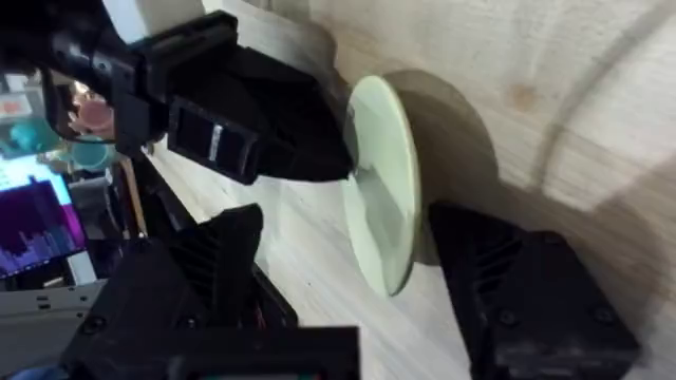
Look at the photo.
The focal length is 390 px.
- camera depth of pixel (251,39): 31.3 centimeters
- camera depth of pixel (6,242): 168.9 centimeters
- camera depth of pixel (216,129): 20.0 centimeters
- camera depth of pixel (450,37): 17.4 centimeters
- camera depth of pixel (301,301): 39.0 centimeters
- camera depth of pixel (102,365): 10.1 centimeters
